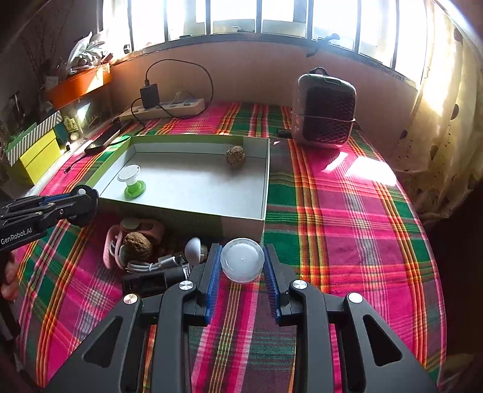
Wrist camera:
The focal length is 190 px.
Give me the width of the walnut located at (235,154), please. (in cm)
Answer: The walnut located at (235,154): about 2.6 centimetres.
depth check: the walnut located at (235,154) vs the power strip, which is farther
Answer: the power strip
